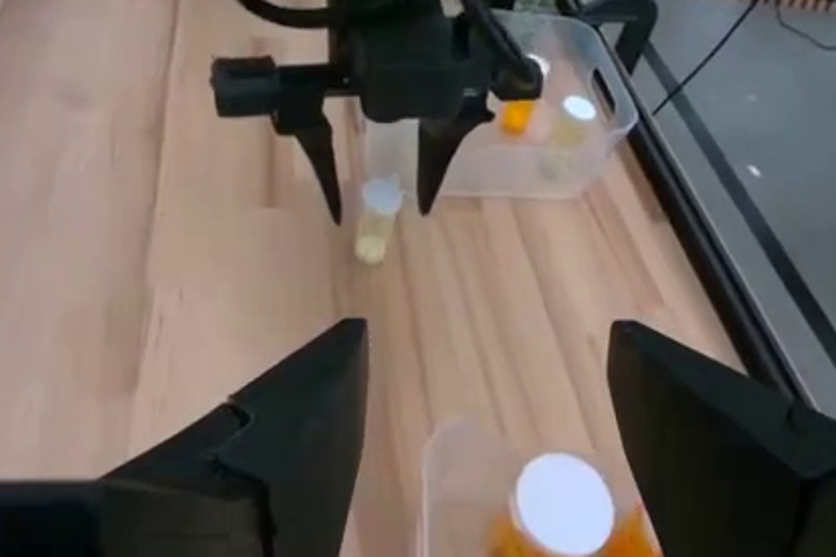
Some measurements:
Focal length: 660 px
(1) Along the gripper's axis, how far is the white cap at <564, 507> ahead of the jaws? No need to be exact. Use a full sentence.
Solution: For the fingertips to be even with the white cap at <564, 507>, the arm must advance 0.13 meters.
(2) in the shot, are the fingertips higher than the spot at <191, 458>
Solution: Yes.
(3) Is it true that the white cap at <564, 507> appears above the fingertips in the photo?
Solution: No.
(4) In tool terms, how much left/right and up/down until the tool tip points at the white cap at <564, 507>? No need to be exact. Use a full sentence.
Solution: To point right at the white cap at <564, 507>, I need to shift 0.04 meters right and 0.16 meters down.
